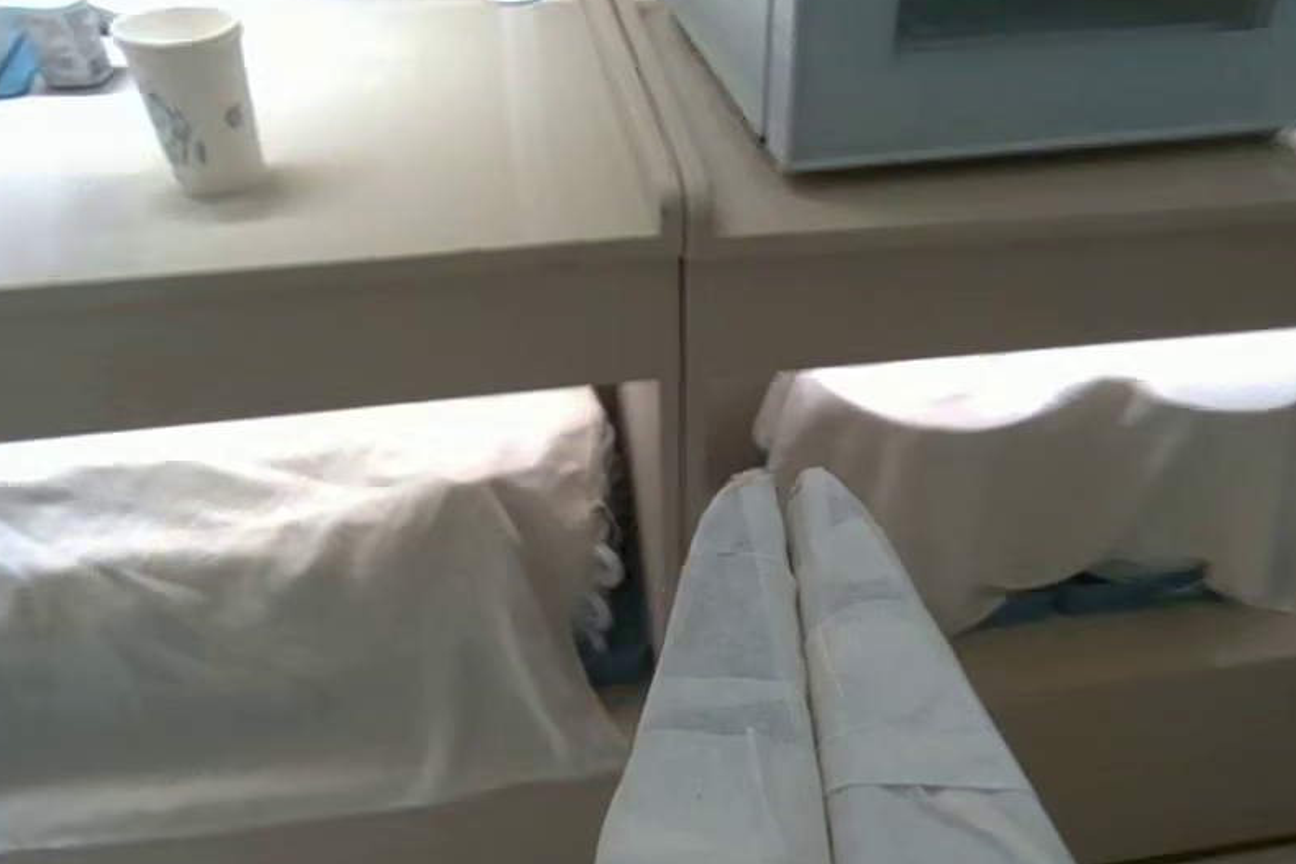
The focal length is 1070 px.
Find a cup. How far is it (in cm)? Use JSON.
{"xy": [184, 54], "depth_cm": 60.2}
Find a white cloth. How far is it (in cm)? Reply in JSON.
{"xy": [199, 628], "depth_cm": 90.7}
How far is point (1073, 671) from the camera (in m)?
1.057
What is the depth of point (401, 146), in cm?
71.5
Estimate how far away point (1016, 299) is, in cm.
70.6
